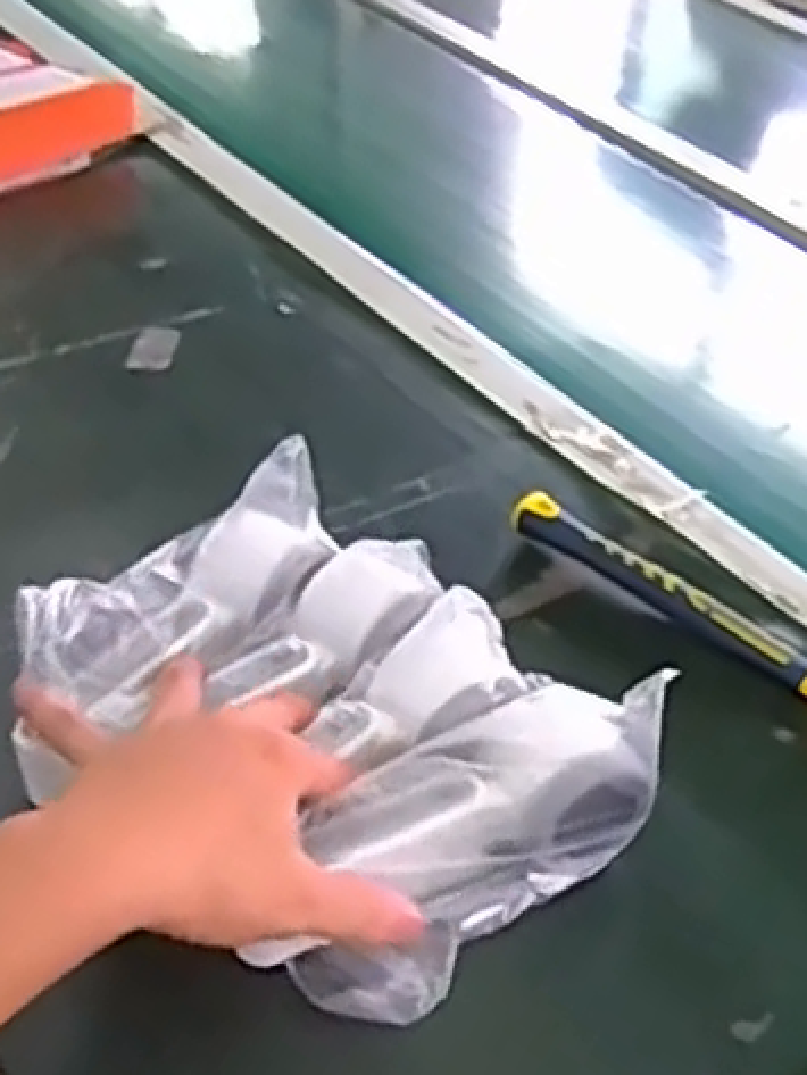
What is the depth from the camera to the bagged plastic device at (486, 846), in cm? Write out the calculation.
Edges: (294, 982), (673, 668)
True size across the view ~ 18.6 cm
Size in pixels = sqrt((673 - 294)**2 + (982 - 668)**2) = 492 px
Focal length ~ 1410 px
Distance = focal length * true size / size in pixels = 1410 * 18.6 / 492 = 53.3 cm
